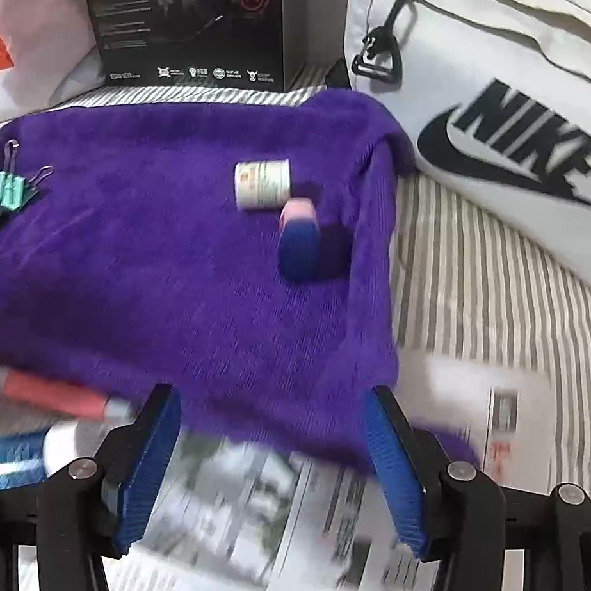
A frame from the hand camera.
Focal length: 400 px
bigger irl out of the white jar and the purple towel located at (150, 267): the purple towel
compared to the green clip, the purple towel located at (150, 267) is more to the right in this shot.
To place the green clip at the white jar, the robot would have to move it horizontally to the right in the image.
